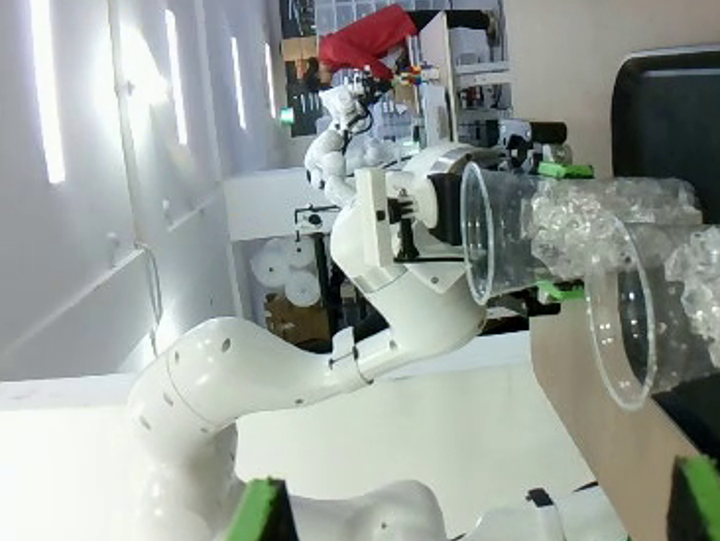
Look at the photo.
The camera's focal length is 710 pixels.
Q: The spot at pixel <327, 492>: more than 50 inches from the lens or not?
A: yep
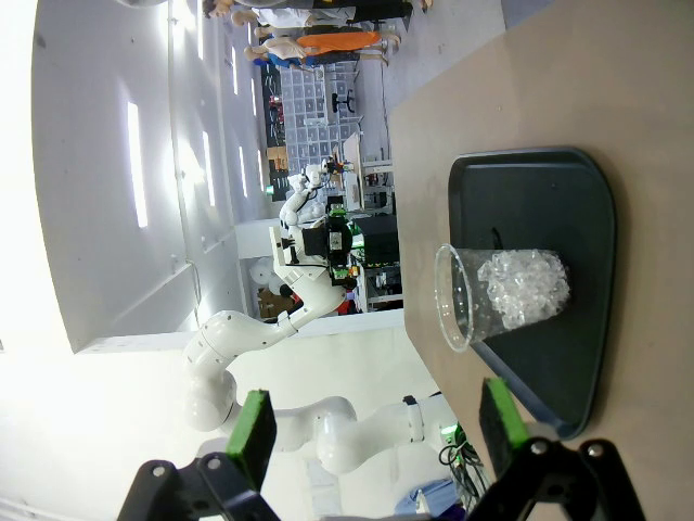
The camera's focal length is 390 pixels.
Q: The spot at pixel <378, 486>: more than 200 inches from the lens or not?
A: nope
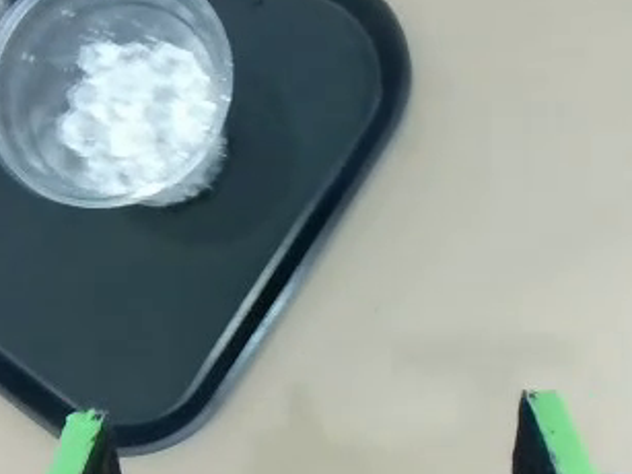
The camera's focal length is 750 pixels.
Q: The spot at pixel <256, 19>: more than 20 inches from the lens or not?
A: nope
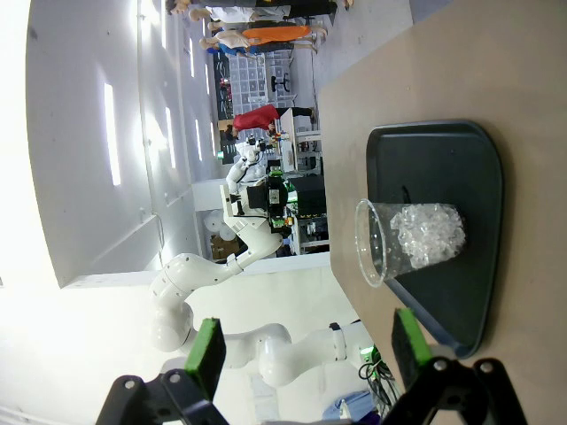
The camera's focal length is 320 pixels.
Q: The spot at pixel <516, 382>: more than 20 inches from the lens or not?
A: nope
